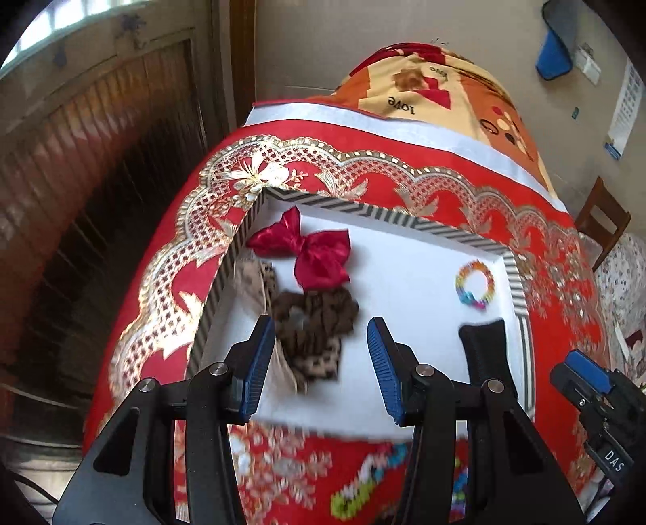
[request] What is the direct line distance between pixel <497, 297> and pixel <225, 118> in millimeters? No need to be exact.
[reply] 720 mm.
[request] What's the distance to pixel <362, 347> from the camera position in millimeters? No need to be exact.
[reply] 216 mm.
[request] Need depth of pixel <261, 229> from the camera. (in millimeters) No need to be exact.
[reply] 258 mm.
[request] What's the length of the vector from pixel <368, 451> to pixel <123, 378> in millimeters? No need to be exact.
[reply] 238 mm.
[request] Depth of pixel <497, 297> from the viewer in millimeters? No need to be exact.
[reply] 260 mm.
